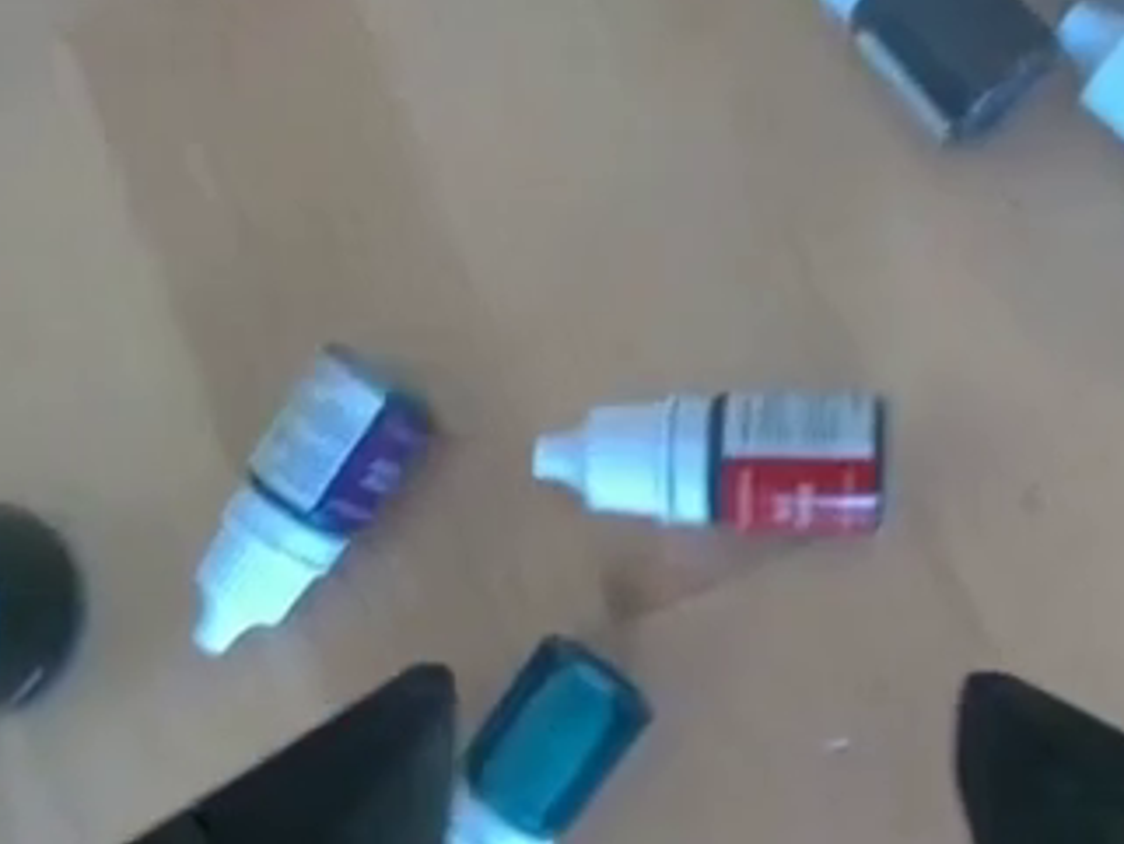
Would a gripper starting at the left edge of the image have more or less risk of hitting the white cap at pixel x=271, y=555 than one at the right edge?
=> More
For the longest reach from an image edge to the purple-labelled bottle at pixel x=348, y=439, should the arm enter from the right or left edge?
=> Right
